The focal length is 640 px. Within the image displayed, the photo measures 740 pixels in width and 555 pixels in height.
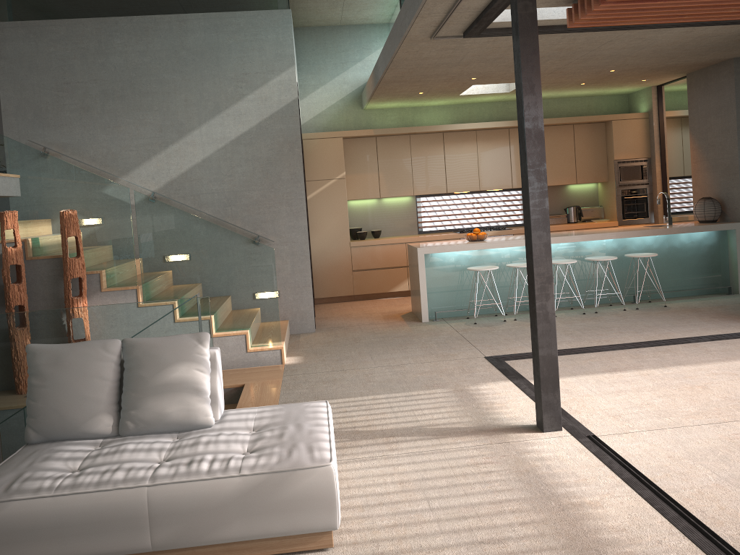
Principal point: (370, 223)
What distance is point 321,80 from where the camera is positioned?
10112 millimetres

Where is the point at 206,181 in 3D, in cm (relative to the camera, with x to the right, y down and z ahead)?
(-189, -50, 739)

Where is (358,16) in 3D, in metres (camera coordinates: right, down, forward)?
(-0.17, -3.15, 9.68)

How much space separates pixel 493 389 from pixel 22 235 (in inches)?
176

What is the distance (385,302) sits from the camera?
936 centimetres

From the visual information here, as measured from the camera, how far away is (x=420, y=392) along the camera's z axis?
4.95m

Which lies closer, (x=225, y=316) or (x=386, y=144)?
(x=225, y=316)

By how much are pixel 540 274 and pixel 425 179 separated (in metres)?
6.08

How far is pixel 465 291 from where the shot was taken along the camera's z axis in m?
7.88

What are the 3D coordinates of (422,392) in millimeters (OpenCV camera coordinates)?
(405, 1304, 4931)

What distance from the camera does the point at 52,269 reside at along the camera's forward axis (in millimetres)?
5899

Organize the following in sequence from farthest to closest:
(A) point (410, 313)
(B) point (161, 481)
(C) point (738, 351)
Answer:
1. (A) point (410, 313)
2. (C) point (738, 351)
3. (B) point (161, 481)

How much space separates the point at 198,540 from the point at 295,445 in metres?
0.56

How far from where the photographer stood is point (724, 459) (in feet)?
11.3

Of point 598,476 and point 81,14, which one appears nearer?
point 598,476

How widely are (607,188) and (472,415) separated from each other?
22.7 ft

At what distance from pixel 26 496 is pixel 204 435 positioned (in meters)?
0.80

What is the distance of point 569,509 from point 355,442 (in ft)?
4.76

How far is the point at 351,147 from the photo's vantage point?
9794mm

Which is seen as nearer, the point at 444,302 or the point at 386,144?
the point at 444,302

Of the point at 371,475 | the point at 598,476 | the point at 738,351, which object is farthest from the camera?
the point at 738,351

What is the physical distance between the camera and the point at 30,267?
588 cm

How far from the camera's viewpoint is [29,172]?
594cm
